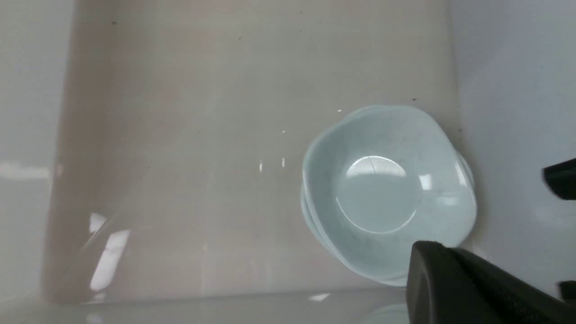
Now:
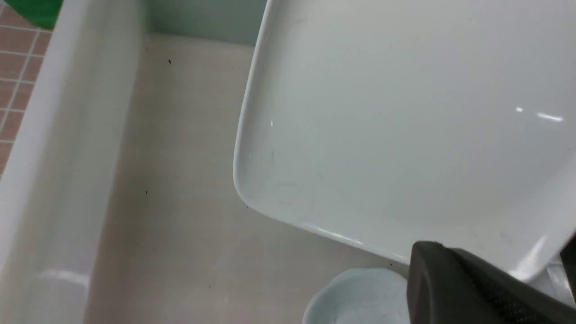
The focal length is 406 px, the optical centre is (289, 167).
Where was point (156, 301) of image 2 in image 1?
[144, 145]
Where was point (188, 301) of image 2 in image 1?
[181, 145]
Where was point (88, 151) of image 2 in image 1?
out of view
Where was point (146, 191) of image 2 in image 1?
[118, 22]
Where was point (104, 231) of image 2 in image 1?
[74, 70]
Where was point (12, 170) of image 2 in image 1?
out of view
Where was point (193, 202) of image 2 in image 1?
[177, 33]
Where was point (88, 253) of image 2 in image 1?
[56, 92]
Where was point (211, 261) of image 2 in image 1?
[204, 101]
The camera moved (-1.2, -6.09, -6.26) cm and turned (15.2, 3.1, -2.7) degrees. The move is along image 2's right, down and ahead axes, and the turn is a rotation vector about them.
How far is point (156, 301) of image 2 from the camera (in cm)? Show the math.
Same point in image 1: (144, 145)
Lens distortion: small
Without the rotation = (144, 145) rotated by (-15.2, -3.1, 2.7) degrees = (114, 247)
Parallax in y = 247 - 301 = -54 px
Pixels from centre = 247 - 167 = 80 px
Depth = (focal length * move down - pixels from centre * move ahead) / parallax = (406 * (-6.09) - 80 * (-6.26)) / (-54) = (-2472.54 - (-500.8)) / (-54) = -1971.74 / (-54) = 36.5 cm
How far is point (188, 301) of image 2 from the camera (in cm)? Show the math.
Same point in image 1: (181, 145)
Lens distortion: small
Without the rotation = (181, 145) rotated by (-15.2, -3.1, 2.7) degrees = (153, 249)
Parallax in y = 249 - 301 = -52 px
Pixels from centre = 249 - 167 = 82 px
Depth = (focal length * move down - pixels from centre * move ahead) / parallax = (406 * (-6.09) - 82 * (-6.26)) / (-52) = (-2472.54 - (-513.32)) / (-52) = -1959.22 / (-52) = 37.7 cm
